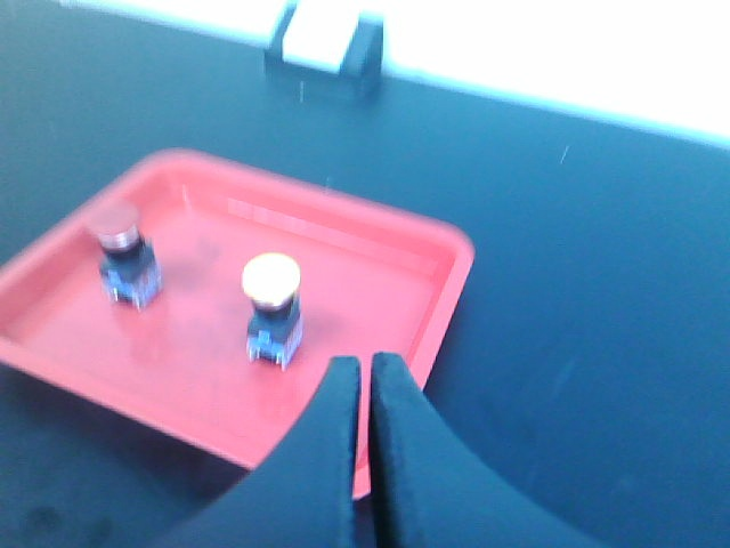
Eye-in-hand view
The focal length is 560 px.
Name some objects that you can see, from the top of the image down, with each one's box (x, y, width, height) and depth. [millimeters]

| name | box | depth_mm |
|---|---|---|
| red tray | [0, 151, 473, 347] | 496 |
| small bottle | [90, 203, 72, 106] | 429 |
| small bottle | [242, 252, 61, 118] | 377 |

